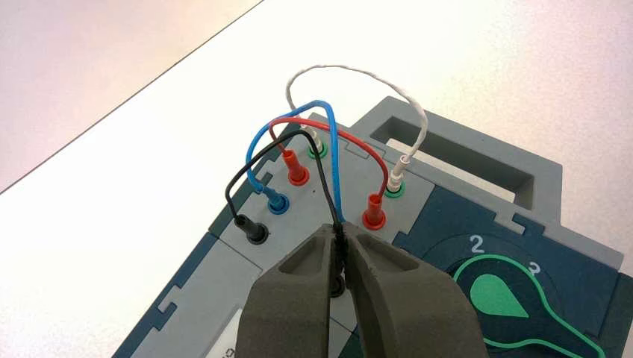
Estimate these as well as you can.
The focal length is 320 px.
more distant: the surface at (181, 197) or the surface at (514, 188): the surface at (181, 197)
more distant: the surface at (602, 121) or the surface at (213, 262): the surface at (602, 121)
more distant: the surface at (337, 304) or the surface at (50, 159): the surface at (50, 159)
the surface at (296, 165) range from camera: 20 centimeters
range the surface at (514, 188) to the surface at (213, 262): 20 centimeters
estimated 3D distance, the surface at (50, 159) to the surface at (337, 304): 39 centimeters
